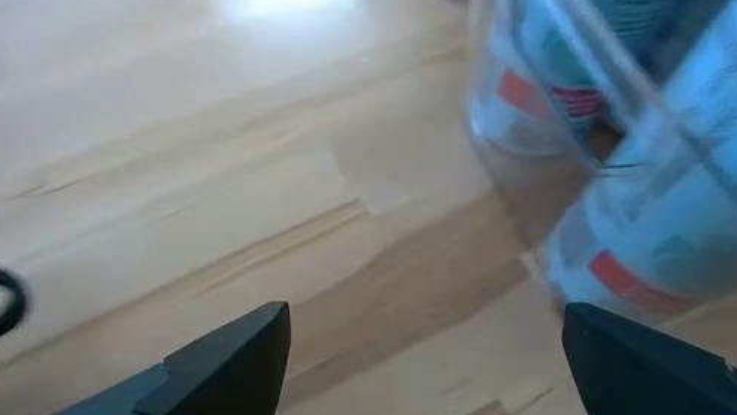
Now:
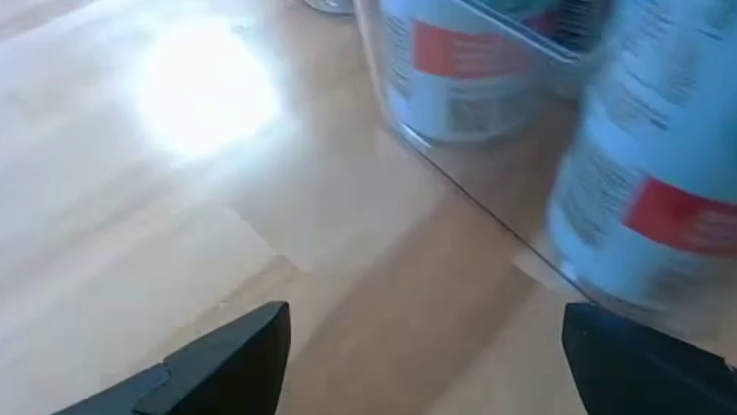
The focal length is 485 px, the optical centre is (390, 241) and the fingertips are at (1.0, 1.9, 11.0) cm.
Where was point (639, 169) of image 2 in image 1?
[603, 242]
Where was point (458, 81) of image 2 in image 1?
[523, 113]
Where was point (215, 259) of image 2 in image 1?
[308, 185]
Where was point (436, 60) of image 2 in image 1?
[512, 95]
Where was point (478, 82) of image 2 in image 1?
[536, 120]
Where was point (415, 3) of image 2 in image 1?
[514, 57]
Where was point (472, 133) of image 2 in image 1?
[522, 148]
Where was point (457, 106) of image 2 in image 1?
[517, 128]
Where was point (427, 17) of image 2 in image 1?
[516, 69]
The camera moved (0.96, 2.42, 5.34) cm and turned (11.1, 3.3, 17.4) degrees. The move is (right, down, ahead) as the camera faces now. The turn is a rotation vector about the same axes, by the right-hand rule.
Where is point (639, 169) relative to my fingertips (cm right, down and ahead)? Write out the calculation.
Same point in image 1: (603, 242)
Lens distortion: small
Corrected for the turn = (603, 242) rotated by (-11.1, -3.3, -17.4) degrees = (577, 275)
Parallax in y = 275 - 169 = 106 px
Pixels from centre = 275 - 241 = 34 px
Depth = (focal length * move down - pixels from centre * move ahead) / parallax = (485 * 2.42 - 34 * 5.34) / 106 = (1173.7 - 181.56) / 106 = 992.14 / 106 = 9.4 cm
Right of the camera = (x - centre x) * depth / focal length = (639 - 390) * 9.4 / 485 = 4.8 cm
Down from the camera = (y - centre y) * depth / focal length = (169 - 241) * 9.4 / 485 = -1.4 cm
Offset = (right, down, depth) - fingertips = (4.8, -1.4, 9.4) - (1.0, 1.9, 11.0) = (3.8, -3.3, -1.6) cm
Would the fingertips close on that exact spot? no
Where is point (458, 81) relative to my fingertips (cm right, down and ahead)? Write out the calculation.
Same point in image 1: (523, 113)
Lens distortion: small
Corrected for the turn = (523, 113) rotated by (-11.1, -3.3, -17.4) degrees = (461, 182)
Parallax in y = 182 - 81 = 101 px
Pixels from centre = 182 - 241 = -59 px
Depth = (focal length * move down - pixels from centre * move ahead) / parallax = (485 * 2.42 - (-59) * 5.34) / 101 = (1173.7 - (-315.06)) / 101 = 1488.76 / 101 = 14.7 cm
Right of the camera = (x - centre x) * depth / focal length = (458 - 390) * 14.7 / 485 = 2.1 cm
Down from the camera = (y - centre y) * depth / focal length = (81 - 241) * 14.7 / 485 = -4.8 cm
Offset = (right, down, depth) - fingertips = (2.1, -4.8, 14.7) - (1.0, 1.9, 11.0) = (1.1, -6.7, 3.7) cm
Would the fingertips close on that exact spot? no
